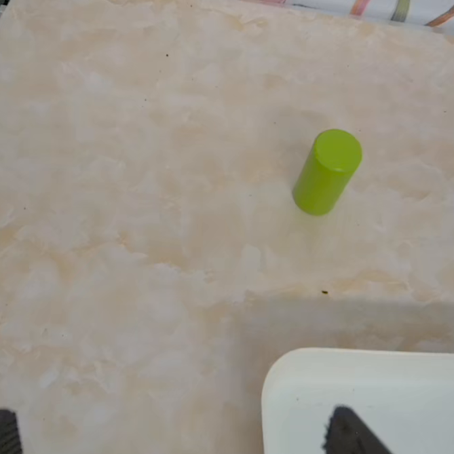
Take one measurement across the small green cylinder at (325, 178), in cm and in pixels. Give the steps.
Physical size ~ 6.0 cm
Endpoints: (310, 214), (346, 132)
Size in pixels = sqrt((346 - 310)**2 + (214 - 132)**2) = 90 px
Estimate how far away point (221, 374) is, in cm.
26.9
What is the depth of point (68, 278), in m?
0.30
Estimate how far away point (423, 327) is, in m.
0.28
